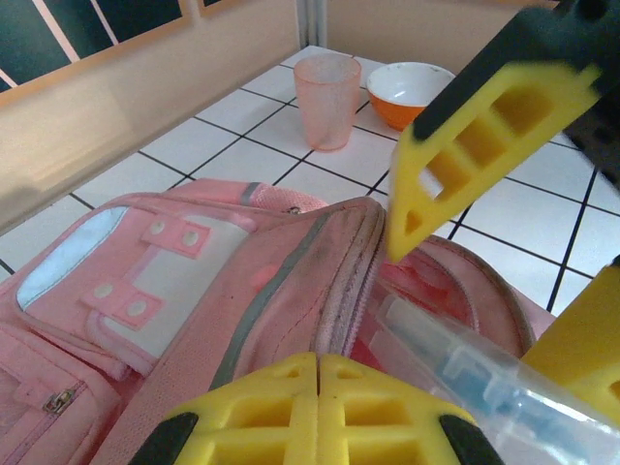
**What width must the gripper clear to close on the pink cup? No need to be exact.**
7 centimetres, roughly.

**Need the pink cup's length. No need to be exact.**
It measures roughly 11 centimetres.

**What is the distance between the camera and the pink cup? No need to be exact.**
The camera is 43 centimetres from the pink cup.

